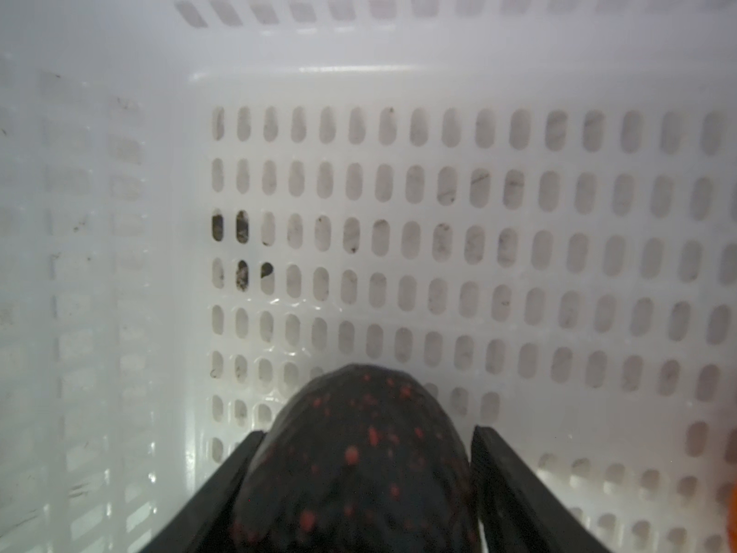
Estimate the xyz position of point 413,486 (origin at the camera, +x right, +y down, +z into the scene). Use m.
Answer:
(0.009, 0.041, 0.066)

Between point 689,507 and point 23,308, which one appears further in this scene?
point 689,507

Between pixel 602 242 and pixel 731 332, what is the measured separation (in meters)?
0.043

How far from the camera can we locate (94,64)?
82 mm

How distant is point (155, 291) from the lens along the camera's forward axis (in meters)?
0.107

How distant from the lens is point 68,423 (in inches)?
3.50

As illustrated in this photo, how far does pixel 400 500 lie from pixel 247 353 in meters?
0.076

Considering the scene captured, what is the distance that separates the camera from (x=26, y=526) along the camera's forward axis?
3.27 inches

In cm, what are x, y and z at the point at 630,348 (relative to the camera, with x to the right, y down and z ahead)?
(7.9, 2.0, 9.5)

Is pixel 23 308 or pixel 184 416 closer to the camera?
pixel 23 308

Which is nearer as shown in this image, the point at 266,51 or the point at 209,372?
the point at 266,51

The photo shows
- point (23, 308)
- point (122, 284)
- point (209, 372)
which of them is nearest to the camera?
point (23, 308)

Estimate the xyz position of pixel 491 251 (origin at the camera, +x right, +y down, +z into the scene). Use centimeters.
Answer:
(3.8, -0.7, 9.7)

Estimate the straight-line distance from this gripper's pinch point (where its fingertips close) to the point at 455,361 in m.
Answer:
0.038

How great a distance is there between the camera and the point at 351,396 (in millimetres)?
79

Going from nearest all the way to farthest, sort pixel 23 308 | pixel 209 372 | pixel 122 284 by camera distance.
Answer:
pixel 23 308 < pixel 122 284 < pixel 209 372

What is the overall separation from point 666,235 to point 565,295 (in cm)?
3.1

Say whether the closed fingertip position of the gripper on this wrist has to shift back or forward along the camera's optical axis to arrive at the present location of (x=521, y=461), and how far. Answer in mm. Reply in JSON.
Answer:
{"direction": "back", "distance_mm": 18}

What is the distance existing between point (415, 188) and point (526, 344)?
0.058 m

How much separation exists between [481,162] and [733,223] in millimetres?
70

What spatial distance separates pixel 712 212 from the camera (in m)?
0.086

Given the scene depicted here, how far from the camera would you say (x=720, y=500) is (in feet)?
0.317

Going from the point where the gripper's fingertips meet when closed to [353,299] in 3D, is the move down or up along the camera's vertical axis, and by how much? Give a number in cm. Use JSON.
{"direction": "up", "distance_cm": 4.1}

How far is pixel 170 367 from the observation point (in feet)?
0.380

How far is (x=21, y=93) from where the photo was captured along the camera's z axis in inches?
2.80

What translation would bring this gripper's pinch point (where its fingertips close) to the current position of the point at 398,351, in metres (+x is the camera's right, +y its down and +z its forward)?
(0.011, -0.024, 0.011)

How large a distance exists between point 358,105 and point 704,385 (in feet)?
0.430
